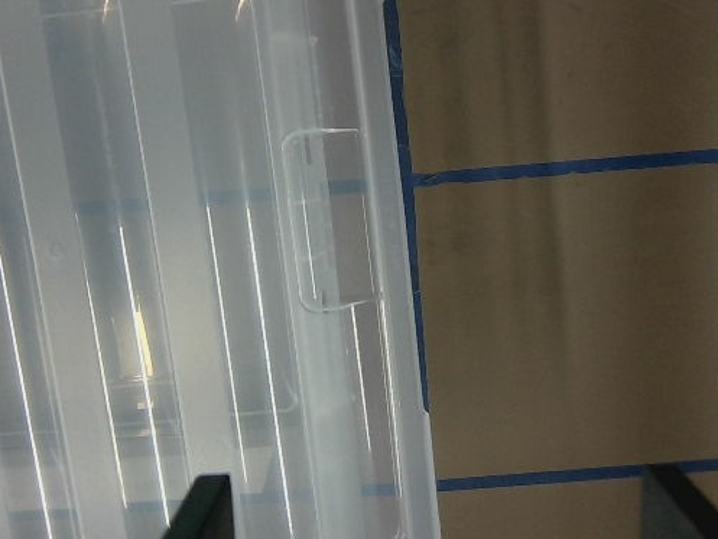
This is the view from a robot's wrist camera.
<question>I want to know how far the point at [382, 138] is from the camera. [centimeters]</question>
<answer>32.0 centimeters</answer>
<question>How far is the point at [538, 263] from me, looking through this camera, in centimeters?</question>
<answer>50.1 centimeters</answer>
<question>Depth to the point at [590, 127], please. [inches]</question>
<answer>18.9 inches</answer>
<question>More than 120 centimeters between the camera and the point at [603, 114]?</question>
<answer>No</answer>
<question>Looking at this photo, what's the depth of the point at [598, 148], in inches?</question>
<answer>19.0 inches</answer>
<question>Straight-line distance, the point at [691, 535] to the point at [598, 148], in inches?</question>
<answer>16.0 inches</answer>
